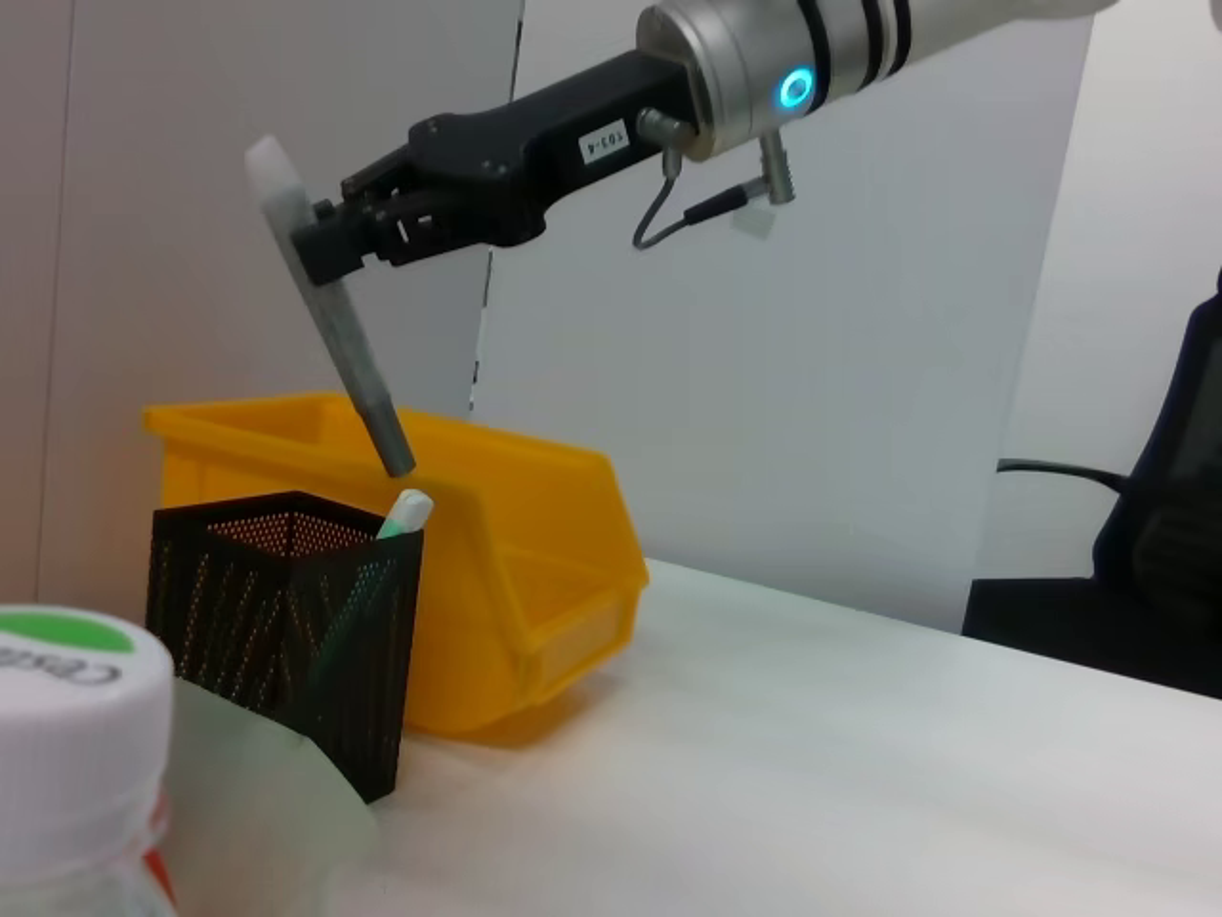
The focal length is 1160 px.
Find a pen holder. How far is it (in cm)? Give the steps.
Pixel: (289, 618)
Opposite edges: (148, 625), (410, 656)
Span in pixels = √((410 - 148)² + (656 - 625)²) = 264 px
True span ≈ 9.6 cm
Depth = focal length · true span / span in pixels = 1160 · 9.6 / 264 = 42.2 cm
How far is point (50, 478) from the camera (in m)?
0.562
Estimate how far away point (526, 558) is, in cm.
62.4
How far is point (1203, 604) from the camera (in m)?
2.090
